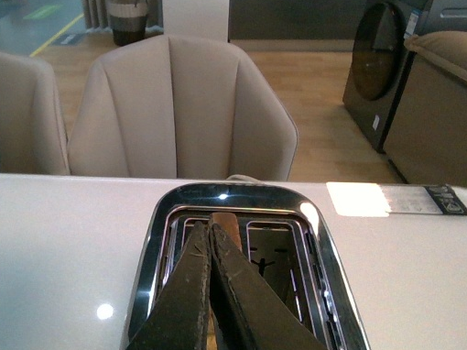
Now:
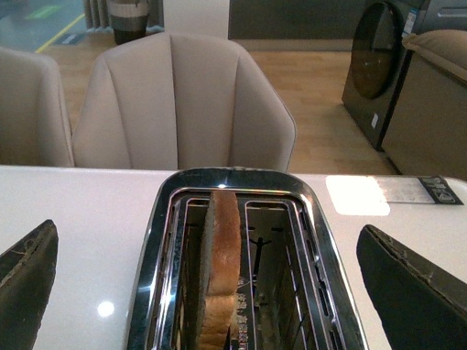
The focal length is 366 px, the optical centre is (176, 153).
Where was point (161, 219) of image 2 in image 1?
[157, 241]
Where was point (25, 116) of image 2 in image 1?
[19, 122]
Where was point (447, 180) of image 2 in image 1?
[454, 189]
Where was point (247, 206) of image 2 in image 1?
[249, 226]
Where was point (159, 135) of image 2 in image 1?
[158, 140]
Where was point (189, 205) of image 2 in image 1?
[186, 225]
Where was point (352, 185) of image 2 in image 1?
[357, 194]
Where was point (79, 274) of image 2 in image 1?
[73, 290]
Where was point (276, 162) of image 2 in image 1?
[277, 169]
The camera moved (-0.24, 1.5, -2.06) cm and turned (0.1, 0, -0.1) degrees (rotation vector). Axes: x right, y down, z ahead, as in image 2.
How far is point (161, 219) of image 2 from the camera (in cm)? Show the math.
In image 1: (157, 241)
Lens distortion: small
With the camera's turn undone = (157, 241) rotated by (-0.1, 0, 0.1) degrees = (157, 242)
Parallax in y = 242 - 219 = 23 px
Pixels from centre = 242 - 153 = 89 px
Depth = (focal length · move down - pixels from centre · move ahead) / parallax = (366 · 1.5 - 89 · (-2.06)) / 23 = (549 - (-183.34)) / 23 = 732.34 / 23 = 31.8 cm
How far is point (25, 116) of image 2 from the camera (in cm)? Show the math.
In image 1: (19, 122)
Lens distortion: small
With the camera's turn undone = (19, 122) rotated by (-0.1, 0, 0.1) degrees = (19, 122)
Parallax in x = 19 - 25 = -6 px, too small to triangulate
Depth ≈ 81.4 cm
